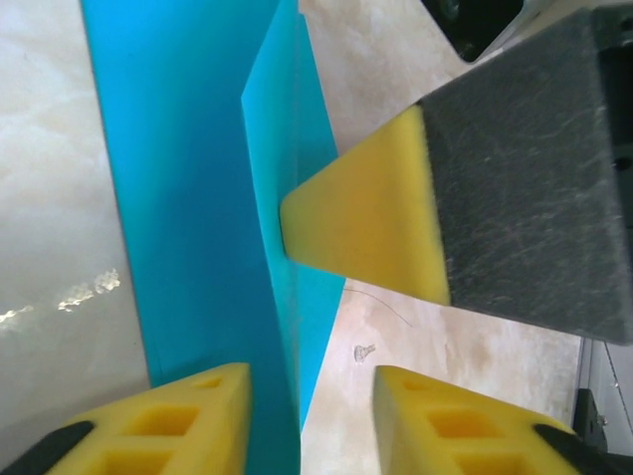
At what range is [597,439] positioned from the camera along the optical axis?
37.8cm

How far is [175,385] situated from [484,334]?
0.710ft

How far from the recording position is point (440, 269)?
2.47 inches

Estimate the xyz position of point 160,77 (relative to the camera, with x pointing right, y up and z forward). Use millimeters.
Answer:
(-38, 40, 96)

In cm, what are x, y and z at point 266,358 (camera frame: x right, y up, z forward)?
(-1.1, -2.8, 8.9)

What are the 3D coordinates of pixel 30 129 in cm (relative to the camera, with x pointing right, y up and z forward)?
(-6.1, 2.3, 8.1)

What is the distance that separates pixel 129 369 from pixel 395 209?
0.225 ft

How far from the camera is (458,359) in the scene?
21.0 centimetres

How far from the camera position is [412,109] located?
62 mm

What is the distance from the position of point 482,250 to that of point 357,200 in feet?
0.075

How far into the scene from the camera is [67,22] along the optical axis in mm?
91

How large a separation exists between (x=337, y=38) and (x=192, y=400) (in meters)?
0.170

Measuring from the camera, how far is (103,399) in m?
0.081

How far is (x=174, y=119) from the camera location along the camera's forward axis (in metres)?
0.094

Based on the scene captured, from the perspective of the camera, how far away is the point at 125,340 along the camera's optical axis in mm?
87

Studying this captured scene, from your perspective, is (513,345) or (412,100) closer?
(412,100)

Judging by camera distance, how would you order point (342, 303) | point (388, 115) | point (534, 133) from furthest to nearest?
point (388, 115), point (342, 303), point (534, 133)

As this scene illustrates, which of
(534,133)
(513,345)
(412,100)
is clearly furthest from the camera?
(513,345)

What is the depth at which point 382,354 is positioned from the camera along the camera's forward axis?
160mm

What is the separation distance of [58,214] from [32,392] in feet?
0.117

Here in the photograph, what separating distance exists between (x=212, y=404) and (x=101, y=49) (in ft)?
0.286

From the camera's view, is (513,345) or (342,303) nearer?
(342,303)

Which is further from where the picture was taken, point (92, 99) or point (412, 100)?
point (412, 100)
